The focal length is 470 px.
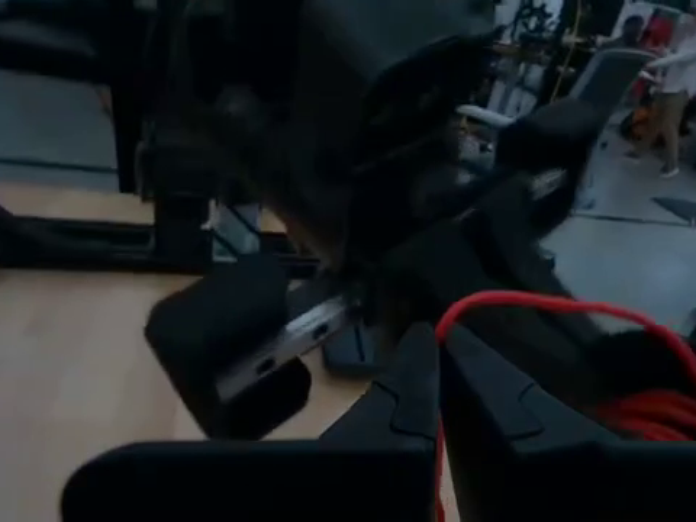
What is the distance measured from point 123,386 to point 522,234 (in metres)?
0.350

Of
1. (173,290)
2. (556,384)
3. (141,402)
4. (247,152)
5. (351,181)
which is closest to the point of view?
(556,384)

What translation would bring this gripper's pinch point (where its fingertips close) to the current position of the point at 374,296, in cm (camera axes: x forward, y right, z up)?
(4.1, -1.2, 0.8)

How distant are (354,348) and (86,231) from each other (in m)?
0.317

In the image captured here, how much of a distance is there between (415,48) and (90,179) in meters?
2.436

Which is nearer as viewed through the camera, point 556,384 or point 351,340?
point 556,384

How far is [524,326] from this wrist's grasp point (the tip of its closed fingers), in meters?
0.041

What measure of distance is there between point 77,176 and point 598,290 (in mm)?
2538

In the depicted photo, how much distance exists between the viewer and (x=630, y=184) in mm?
3797

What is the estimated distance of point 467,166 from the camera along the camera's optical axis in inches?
6.71

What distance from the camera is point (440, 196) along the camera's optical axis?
0.161 m

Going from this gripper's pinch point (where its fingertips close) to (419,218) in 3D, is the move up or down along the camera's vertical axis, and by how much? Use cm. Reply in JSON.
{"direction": "up", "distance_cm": 3.4}

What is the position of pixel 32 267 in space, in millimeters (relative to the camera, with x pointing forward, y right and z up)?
(492, -309, -7)

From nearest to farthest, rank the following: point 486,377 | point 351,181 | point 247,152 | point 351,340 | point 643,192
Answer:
1. point 486,377
2. point 351,181
3. point 247,152
4. point 351,340
5. point 643,192

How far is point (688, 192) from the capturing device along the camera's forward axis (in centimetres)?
384.0

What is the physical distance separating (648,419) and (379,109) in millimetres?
113

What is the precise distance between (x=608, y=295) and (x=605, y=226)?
3.129 feet

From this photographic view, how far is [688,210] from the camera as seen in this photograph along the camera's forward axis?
3426 millimetres

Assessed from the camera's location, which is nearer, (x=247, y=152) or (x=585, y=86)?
(x=247, y=152)

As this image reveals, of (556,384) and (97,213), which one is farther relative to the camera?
(97,213)

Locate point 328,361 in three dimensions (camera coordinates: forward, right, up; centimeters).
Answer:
(42.1, -1.6, -8.9)

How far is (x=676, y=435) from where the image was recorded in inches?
4.35

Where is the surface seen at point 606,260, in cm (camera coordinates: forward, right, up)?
(256.7, 148.6, 0.4)

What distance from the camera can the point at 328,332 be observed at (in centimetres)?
15.5

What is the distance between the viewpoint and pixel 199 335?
12.3 cm

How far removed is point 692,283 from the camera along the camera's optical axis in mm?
2494

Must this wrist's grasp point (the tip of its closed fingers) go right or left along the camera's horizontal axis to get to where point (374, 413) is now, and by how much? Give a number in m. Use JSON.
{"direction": "left", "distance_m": 0.017}
